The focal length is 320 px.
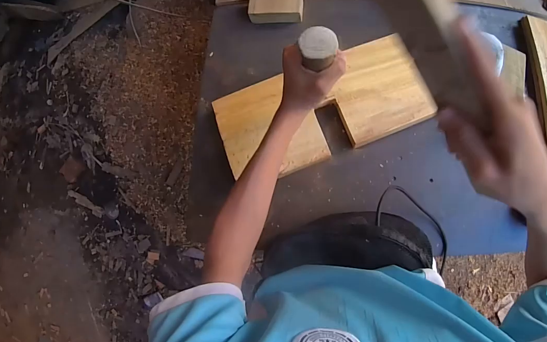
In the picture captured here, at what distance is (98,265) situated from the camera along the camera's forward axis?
1.381 metres

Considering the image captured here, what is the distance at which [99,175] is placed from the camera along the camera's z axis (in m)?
1.392

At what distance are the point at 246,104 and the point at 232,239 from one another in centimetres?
25.0

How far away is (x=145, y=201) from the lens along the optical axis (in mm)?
1344

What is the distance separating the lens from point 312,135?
50.5 centimetres

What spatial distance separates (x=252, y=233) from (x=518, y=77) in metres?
0.542

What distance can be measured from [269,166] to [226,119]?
0.180 m

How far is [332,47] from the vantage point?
11.71 inches

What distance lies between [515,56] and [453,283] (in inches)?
40.40

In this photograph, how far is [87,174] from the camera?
1.404 metres

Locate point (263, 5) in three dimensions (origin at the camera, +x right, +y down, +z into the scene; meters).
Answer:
(-0.024, -0.308, 0.541)

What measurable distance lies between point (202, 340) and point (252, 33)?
0.534 m

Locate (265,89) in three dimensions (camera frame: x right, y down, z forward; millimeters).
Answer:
(-14, -135, 523)

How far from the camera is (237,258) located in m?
0.360

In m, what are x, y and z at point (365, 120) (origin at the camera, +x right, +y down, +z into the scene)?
(0.148, -0.081, 0.495)

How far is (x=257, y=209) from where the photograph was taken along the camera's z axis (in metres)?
0.378

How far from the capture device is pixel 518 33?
491mm
